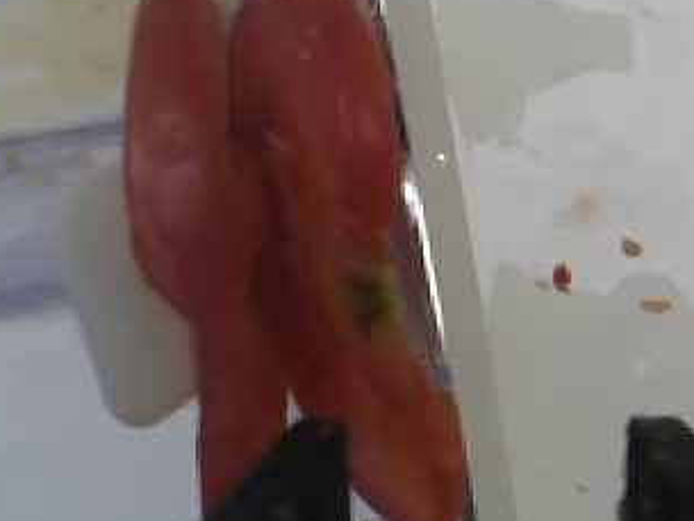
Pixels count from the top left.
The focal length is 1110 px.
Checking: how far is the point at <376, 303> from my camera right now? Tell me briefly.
6.3 inches.
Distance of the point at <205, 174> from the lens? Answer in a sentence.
The camera is 6.4 inches from the point at <205, 174>.
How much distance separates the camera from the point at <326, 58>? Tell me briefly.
About 5.9 inches.
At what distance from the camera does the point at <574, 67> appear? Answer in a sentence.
Its depth is about 8.1 inches.
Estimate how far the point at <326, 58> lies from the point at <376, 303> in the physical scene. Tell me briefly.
Looks like 1.4 inches.
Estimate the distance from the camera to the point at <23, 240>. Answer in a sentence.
I'd say 8.7 inches.
